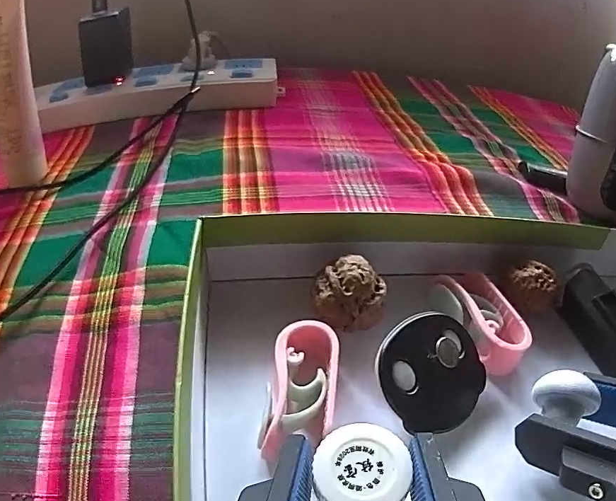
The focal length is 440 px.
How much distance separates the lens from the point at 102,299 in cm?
18.0

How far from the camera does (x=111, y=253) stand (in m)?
0.204

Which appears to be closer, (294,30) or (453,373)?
(453,373)

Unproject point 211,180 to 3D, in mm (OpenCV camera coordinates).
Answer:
(-58, -43, 256)

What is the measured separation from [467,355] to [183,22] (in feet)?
1.536

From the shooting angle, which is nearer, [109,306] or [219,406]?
[219,406]

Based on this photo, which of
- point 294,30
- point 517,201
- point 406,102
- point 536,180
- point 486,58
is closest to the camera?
point 517,201

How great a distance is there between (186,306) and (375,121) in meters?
0.266

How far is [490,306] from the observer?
0.169m

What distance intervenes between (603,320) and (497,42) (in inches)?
18.80

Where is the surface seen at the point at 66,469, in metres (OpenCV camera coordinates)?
(-0.087, 0.070, 0.121)

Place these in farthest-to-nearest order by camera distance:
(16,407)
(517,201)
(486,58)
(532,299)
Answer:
(486,58) > (517,201) > (532,299) > (16,407)

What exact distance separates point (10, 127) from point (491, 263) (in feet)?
0.983

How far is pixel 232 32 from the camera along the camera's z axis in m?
0.458

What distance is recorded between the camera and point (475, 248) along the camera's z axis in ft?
0.630

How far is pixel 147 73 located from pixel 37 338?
279 mm

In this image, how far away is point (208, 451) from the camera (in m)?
0.128

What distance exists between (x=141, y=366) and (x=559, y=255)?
0.203 metres

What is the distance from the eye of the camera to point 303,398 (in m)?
0.130

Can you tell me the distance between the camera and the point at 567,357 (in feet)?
0.545

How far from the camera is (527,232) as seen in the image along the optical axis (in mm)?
190

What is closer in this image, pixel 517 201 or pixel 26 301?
pixel 26 301

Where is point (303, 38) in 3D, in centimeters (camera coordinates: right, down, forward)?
(-1.1, -25.3, 47.6)
